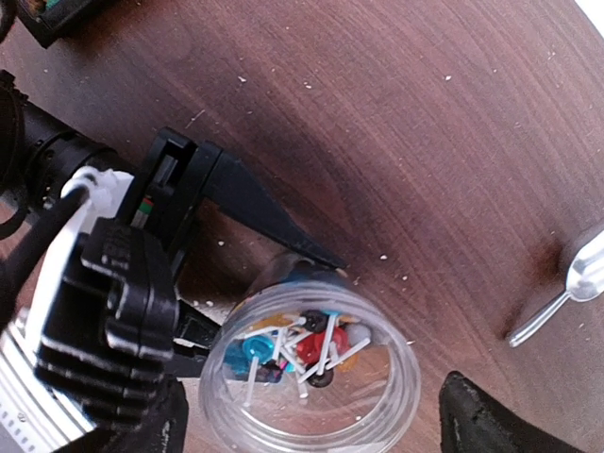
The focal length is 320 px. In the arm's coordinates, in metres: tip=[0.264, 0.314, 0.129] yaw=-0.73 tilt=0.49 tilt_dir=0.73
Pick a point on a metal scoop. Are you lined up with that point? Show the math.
Metal scoop: at (581, 277)
Where the gripper would land: (305, 354)
Error right in the image ~ 0.239 m
Error up in the image ~ 0.014 m
Image right, in the arm's axes = (cos(yaw), sin(yaw)) = (cos(-0.73), sin(-0.73)) = (0.745, -0.667)
Image up, in the arm's axes = (-sin(yaw), cos(yaw)) = (0.667, 0.745)
Move = error right * image right + error up * image up = 0.239 * (0.745, -0.667) + 0.014 * (0.667, 0.745) = (0.187, -0.149) m
Goal = tip + move = (0.264, 0.314) + (0.187, -0.149) = (0.451, 0.165) m
Length of the move = sqrt(0.187**2 + (-0.149)**2) = 0.239 m
Lined up (within 0.02 m)? 0.239 >= 0.02, so no
